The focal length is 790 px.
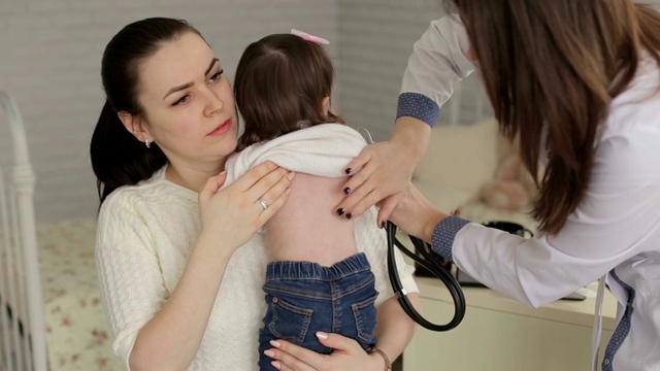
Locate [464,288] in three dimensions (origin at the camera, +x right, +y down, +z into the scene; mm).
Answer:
(387, 295, 2270)

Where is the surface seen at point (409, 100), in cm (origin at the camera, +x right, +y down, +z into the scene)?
(16, -17, 157)

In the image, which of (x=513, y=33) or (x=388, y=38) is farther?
(x=388, y=38)

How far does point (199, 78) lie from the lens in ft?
4.55

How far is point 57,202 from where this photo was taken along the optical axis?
12.5ft

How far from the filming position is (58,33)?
11.8ft

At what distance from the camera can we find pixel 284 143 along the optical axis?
1303mm

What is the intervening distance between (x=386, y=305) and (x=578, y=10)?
72 centimetres

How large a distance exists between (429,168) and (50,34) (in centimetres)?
188

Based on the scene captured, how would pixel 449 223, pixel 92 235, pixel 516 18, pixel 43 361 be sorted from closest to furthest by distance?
pixel 516 18 → pixel 449 223 → pixel 43 361 → pixel 92 235

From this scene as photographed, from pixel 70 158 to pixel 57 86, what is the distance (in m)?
0.35

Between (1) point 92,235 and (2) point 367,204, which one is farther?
(1) point 92,235

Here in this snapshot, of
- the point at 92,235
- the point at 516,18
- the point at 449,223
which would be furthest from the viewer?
the point at 92,235

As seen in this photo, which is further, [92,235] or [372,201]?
[92,235]

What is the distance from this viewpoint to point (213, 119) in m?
1.39

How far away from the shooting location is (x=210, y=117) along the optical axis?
4.56 ft

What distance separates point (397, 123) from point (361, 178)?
275mm

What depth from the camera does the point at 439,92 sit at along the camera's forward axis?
1575mm

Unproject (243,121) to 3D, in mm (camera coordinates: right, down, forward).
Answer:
(-152, -114, 1395)

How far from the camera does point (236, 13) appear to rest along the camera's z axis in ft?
13.3

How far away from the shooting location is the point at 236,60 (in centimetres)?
408

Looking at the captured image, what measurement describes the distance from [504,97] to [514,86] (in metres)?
0.02

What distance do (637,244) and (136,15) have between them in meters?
3.11
